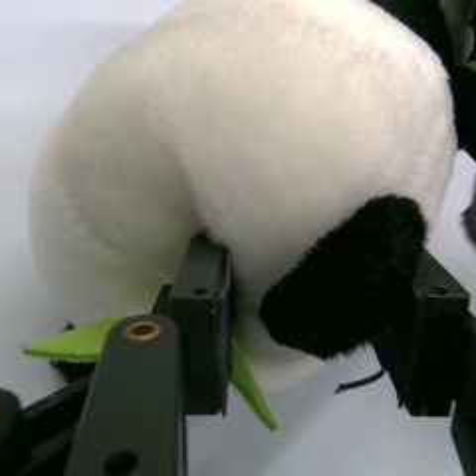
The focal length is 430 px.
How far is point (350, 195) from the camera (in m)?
0.085
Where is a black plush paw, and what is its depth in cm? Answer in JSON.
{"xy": [348, 284], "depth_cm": 8.0}
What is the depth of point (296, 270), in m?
0.088
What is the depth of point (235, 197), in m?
0.087
